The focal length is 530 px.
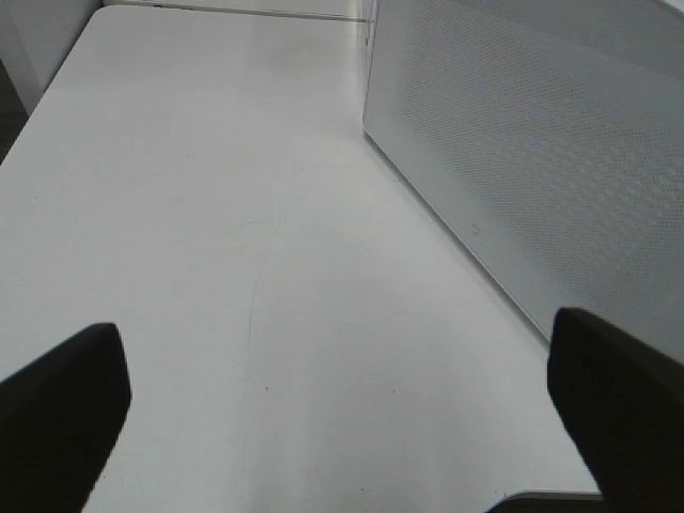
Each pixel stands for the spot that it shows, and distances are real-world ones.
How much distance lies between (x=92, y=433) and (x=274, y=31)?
656mm

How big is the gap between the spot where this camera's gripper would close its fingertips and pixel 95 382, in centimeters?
5.1

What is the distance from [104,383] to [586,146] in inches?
11.73

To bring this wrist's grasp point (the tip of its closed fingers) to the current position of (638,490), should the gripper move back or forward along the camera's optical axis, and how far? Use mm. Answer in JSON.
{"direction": "back", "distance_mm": 29}

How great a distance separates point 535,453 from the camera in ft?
1.19

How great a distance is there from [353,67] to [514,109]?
325mm

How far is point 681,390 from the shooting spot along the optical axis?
0.08m

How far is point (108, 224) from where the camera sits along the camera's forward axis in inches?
18.32

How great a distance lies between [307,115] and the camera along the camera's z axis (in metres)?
0.58

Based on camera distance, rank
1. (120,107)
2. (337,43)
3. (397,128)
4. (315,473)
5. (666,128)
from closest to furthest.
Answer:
(666,128)
(315,473)
(397,128)
(120,107)
(337,43)

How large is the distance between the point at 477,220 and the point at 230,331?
8.63 inches

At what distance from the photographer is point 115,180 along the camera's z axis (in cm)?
50.1

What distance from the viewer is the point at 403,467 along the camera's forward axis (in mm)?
351

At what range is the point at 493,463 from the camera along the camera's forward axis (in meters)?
0.36

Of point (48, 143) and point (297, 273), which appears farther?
point (48, 143)

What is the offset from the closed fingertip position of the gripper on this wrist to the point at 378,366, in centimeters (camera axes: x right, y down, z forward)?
(2.9, 6.8, 27.5)

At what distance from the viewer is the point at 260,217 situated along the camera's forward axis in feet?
1.58

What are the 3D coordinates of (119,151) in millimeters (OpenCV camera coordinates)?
(-218, -81, 525)

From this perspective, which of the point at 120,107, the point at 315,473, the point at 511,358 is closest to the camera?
the point at 315,473

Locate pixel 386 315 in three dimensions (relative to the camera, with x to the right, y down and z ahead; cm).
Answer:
(3.7, 6.7, 42.4)

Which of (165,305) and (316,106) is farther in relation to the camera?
(316,106)

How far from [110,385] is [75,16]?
2.173 ft

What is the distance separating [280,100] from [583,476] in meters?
0.45

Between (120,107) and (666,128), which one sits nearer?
(666,128)

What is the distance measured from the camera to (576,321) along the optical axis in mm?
110

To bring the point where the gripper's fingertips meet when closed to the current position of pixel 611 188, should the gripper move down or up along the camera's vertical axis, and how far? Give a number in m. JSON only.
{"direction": "up", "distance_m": 0.058}

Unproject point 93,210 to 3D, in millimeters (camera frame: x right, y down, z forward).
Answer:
(-220, -21, 475)
